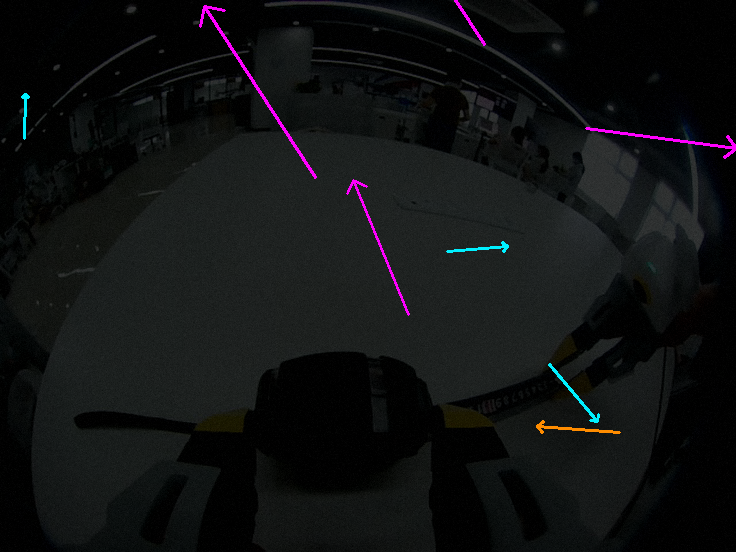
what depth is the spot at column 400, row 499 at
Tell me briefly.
Roughly 11.3 centimetres.

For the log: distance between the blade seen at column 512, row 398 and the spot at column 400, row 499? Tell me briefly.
About 12.0 centimetres apart.

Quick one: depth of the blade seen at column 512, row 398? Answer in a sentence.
It's roughly 15.7 centimetres from the lens.

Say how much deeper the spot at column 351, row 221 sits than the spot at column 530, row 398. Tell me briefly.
By about 15.8 centimetres.

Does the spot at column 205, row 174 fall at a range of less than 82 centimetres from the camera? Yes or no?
Yes

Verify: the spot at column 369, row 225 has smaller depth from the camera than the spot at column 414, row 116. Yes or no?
Yes

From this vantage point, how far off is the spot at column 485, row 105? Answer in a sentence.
The camera is 262.2 centimetres from the spot at column 485, row 105.

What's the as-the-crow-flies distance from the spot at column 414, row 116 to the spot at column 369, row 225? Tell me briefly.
Somewhere around 379.5 centimetres.

